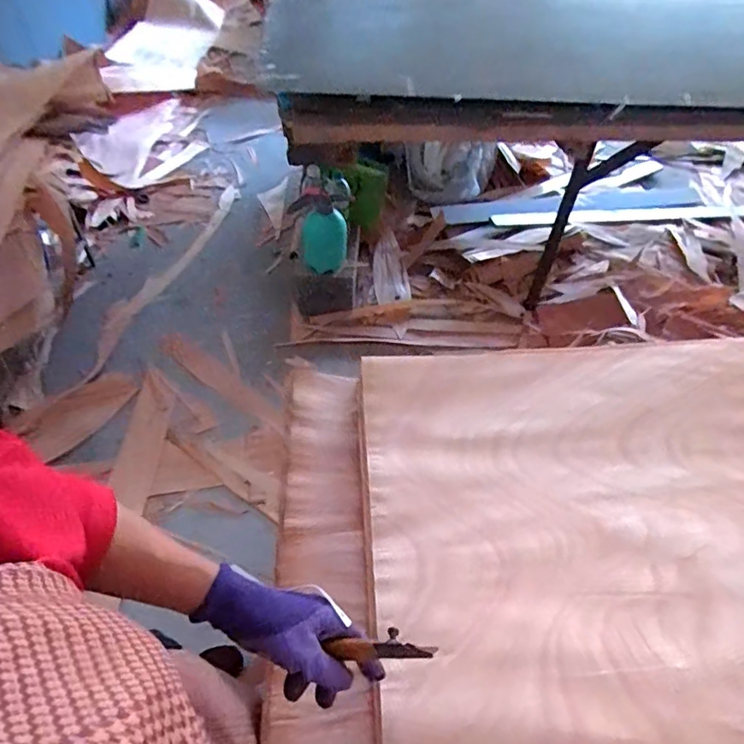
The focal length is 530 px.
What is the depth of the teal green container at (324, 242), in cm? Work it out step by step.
Edge pixels: (318, 210), (318, 275)
Physical span ≈ 20.9 cm
Apparent span = 275 - 210 = 65 px
Distance = focal length × physical span / apparent span = 530 × 20.9 / 65 = 170.4 cm
